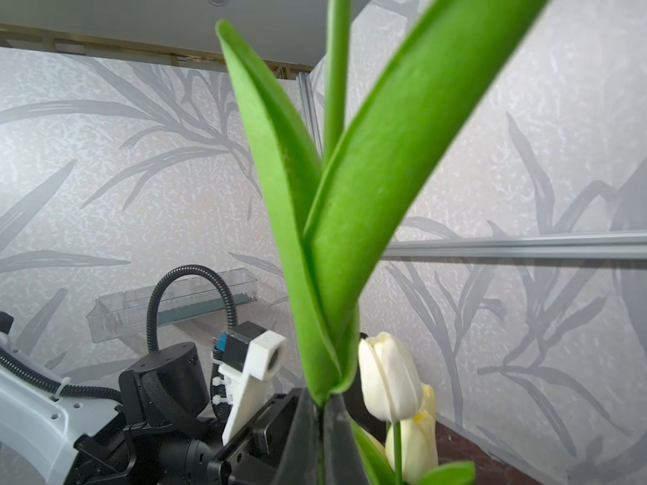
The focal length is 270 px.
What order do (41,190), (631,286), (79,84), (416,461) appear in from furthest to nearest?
(79,84) > (41,190) > (631,286) > (416,461)

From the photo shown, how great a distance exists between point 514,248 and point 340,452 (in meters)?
0.502

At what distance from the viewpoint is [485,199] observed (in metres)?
0.517

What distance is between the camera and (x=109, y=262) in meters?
0.644

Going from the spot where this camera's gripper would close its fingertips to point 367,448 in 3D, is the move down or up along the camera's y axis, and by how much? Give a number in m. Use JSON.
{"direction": "down", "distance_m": 0.085}

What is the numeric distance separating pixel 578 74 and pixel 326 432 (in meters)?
0.541

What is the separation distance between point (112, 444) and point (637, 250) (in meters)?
0.617

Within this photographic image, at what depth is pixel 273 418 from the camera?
0.237 meters

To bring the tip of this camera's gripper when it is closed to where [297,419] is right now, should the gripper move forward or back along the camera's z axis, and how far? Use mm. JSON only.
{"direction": "back", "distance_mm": 17}

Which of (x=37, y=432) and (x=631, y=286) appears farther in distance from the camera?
(x=631, y=286)

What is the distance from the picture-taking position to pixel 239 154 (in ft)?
2.659

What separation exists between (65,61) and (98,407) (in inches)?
29.08

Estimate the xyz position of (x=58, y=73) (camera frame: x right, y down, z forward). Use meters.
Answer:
(-0.602, -0.361, 0.607)

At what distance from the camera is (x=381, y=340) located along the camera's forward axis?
0.163m

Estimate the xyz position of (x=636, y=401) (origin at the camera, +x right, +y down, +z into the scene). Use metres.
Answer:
(0.441, 0.209, 0.393)

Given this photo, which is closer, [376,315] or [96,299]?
[96,299]

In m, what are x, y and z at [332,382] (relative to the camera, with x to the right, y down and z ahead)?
(0.003, 0.040, 0.083)

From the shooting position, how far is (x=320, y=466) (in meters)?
0.067

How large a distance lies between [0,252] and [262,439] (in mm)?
719

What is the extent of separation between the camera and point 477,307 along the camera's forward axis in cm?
56.5

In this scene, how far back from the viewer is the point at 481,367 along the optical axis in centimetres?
57.7

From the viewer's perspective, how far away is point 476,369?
58.9cm

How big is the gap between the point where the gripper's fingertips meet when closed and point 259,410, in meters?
0.184

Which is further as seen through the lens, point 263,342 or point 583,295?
point 583,295

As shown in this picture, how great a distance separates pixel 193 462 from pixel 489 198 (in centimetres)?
56.5

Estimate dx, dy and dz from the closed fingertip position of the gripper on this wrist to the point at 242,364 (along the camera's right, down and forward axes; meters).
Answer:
(-0.063, 0.042, 0.126)

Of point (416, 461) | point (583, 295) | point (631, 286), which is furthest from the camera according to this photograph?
point (583, 295)
